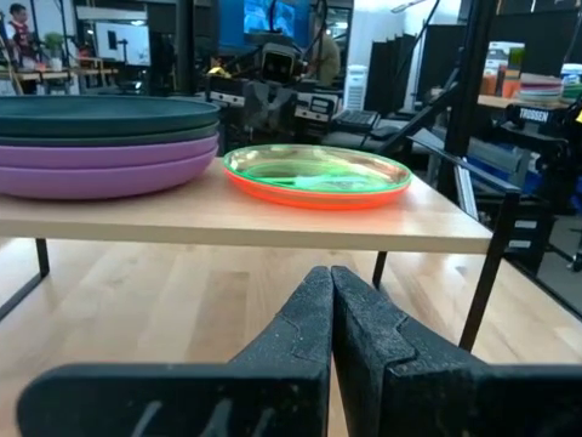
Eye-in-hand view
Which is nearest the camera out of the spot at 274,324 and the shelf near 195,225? the spot at 274,324
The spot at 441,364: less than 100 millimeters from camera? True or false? true
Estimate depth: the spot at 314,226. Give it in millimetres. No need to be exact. 250 millimeters
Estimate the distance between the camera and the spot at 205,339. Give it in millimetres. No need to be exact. 358 millimeters
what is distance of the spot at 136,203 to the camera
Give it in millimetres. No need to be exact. 264 millimeters
